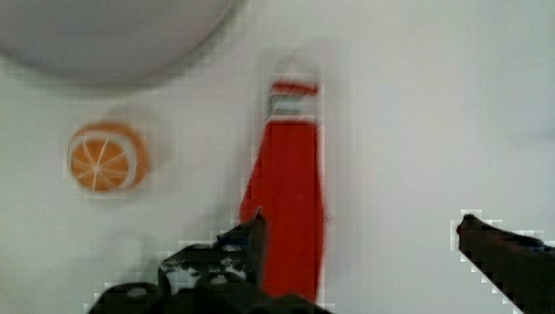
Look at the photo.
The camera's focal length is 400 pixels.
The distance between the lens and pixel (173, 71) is 292 mm.
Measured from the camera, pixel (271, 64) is 296 mm away.
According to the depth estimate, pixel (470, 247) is 154 mm from the camera.
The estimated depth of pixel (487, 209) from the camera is 283 mm.
